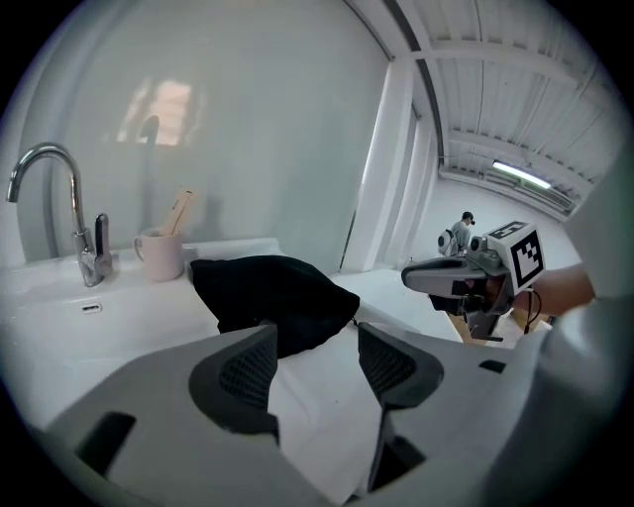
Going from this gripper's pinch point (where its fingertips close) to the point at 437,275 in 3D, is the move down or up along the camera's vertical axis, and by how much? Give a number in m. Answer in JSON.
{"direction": "up", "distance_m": 0.024}

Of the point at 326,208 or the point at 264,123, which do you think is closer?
the point at 264,123

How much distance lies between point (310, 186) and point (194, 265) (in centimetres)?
61.9

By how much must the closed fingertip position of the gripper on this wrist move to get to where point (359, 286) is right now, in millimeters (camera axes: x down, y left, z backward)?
(168, -266, -814)

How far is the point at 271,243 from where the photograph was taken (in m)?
0.49

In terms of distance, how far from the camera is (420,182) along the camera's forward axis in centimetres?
159.1

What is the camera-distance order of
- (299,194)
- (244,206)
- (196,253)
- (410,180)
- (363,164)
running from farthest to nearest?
1. (410,180)
2. (363,164)
3. (299,194)
4. (244,206)
5. (196,253)

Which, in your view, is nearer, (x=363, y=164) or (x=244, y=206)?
(x=244, y=206)

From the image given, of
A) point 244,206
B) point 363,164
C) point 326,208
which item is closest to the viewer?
point 244,206

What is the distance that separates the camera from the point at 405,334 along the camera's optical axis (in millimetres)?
60

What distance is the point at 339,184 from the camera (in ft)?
2.92

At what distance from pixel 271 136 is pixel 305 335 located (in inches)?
25.67

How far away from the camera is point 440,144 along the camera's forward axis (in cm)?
192.7

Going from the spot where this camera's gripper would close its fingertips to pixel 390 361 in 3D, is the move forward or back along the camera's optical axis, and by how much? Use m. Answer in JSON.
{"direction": "back", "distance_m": 0.057}

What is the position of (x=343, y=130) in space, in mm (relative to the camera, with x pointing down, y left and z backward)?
(-725, -160, -737)

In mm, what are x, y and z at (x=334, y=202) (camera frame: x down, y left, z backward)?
(-314, -114, -915)

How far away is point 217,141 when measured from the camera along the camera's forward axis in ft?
1.17

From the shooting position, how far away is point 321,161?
0.72 m

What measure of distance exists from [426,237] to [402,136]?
2.75 m

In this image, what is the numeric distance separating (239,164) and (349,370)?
62.2 cm

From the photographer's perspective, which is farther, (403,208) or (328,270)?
(403,208)

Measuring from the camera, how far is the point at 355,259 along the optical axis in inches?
47.55

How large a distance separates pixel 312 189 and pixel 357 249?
0.64 m

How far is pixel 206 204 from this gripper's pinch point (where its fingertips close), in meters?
0.51

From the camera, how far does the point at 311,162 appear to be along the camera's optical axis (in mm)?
672

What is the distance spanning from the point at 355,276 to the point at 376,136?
109.5 centimetres

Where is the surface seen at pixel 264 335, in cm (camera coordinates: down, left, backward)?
(4.6, 2.9, -7.3)
